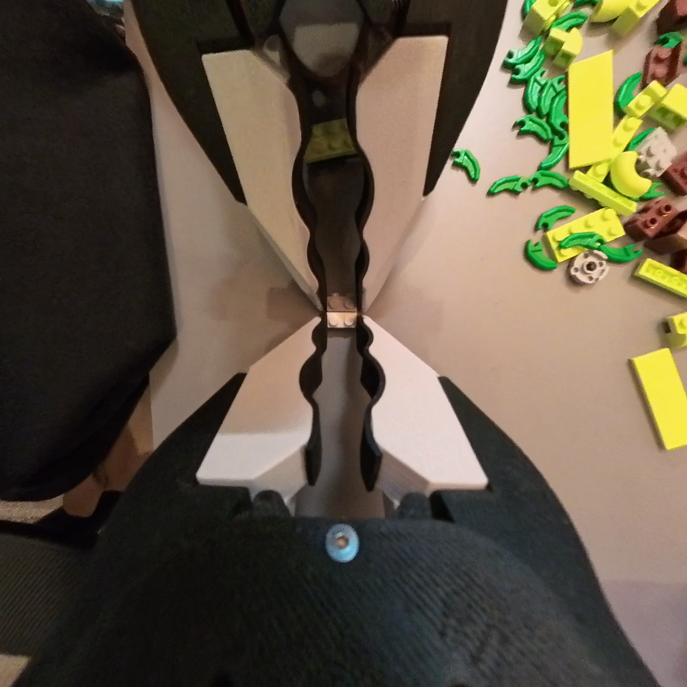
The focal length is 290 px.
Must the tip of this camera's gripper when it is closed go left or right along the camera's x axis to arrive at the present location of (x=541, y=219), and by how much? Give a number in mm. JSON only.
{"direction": "right", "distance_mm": 99}

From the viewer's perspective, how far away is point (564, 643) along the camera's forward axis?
40 mm

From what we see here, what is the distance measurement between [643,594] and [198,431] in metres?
0.235

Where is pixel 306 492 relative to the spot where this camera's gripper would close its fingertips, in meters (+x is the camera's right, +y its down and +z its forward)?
(-0.022, 0.100, 0.014)

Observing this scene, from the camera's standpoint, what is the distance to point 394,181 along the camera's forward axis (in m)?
0.101

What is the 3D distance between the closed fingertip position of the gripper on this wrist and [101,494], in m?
0.260

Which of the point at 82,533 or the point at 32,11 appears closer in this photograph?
the point at 32,11

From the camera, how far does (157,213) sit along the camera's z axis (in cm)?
16.3

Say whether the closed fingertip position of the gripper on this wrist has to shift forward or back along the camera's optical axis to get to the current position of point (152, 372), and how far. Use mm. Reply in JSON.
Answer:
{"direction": "forward", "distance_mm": 19}

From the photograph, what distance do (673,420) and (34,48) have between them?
34.3 cm

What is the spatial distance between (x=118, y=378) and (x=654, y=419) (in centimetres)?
27.1

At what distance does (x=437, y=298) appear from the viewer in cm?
15.4

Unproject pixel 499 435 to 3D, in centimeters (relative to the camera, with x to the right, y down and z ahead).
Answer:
(4.0, 2.4, 7.4)

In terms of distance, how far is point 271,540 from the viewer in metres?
0.050

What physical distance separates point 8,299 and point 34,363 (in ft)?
0.095

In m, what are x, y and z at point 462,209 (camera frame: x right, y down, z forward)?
(0.062, -0.070, 0.150)

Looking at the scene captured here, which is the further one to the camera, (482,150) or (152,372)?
(152,372)

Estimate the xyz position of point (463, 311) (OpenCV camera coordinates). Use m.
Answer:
(0.064, -0.017, 0.153)

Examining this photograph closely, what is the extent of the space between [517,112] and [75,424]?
0.883 feet

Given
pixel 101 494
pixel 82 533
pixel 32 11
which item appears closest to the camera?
pixel 32 11

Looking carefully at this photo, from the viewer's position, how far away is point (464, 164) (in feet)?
0.481

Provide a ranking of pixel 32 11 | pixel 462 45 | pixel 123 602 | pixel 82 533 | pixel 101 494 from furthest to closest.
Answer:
pixel 101 494 > pixel 82 533 > pixel 32 11 > pixel 462 45 > pixel 123 602

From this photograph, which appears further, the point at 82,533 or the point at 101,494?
the point at 101,494

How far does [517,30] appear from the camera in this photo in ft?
0.469

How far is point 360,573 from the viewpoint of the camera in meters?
0.046

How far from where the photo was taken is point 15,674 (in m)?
0.321
